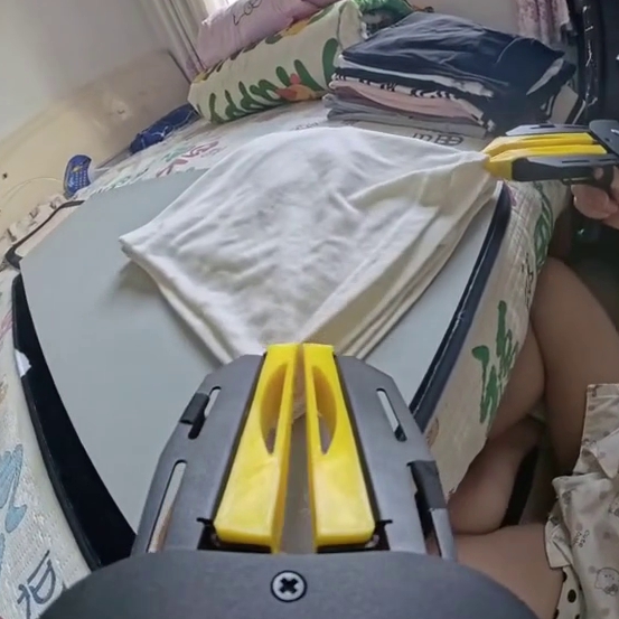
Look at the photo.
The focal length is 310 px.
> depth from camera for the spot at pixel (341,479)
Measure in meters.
Approximately 0.07 m.
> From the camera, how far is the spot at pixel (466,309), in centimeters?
I'd estimate 22 cm.
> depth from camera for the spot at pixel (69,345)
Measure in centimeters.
That's 36 cm.
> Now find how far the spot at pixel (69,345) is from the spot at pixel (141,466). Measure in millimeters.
About 268 mm, straight-line.
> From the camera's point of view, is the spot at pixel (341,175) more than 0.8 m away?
no
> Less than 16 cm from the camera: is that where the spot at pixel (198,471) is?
yes
